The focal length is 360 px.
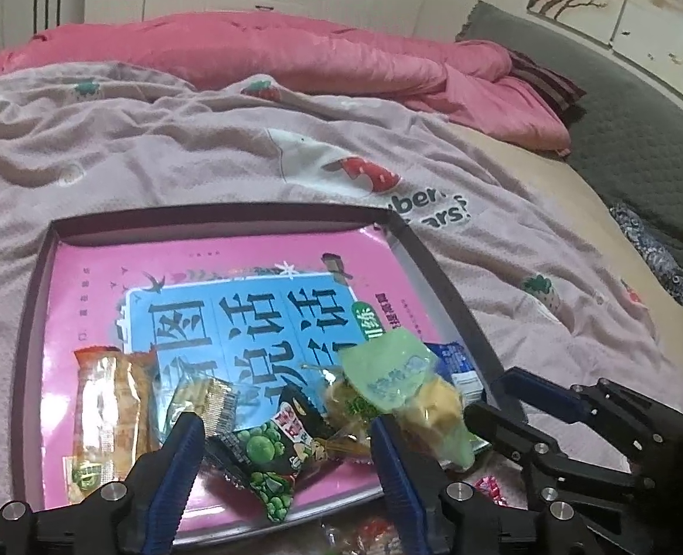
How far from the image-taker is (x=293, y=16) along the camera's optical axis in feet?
3.84

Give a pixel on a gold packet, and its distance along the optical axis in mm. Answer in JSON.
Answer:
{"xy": [205, 401], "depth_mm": 160}

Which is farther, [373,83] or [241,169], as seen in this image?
[373,83]

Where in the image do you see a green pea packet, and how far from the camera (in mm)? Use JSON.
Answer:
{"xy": [275, 453], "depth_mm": 145}

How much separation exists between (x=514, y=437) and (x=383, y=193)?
30.0cm

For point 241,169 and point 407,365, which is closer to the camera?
point 407,365

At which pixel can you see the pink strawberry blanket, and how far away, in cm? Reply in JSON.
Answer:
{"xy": [6, 172], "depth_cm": 23.6}

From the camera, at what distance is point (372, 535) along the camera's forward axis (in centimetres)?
13.7

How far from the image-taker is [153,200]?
0.940ft

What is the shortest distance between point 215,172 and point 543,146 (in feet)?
4.01

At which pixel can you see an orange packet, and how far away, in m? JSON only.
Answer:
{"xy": [111, 412], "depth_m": 0.136}

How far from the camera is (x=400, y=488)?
3.27 inches

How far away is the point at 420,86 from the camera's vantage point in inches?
33.28

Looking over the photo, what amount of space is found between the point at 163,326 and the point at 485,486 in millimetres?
239

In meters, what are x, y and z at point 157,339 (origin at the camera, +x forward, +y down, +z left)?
(0.200, 0.036, 0.113)

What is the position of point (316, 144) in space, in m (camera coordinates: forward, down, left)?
(0.388, -0.150, 0.024)

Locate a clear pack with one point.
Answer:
(357, 553)

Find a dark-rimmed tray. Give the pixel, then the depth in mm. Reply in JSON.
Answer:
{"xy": [32, 371], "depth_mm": 141}

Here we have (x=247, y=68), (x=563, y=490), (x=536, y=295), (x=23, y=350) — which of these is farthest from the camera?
(x=247, y=68)

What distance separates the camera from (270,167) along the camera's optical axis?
14.73 inches

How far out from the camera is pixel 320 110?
0.50m

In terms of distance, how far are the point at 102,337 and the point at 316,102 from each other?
445 mm

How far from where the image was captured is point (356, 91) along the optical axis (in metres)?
0.73
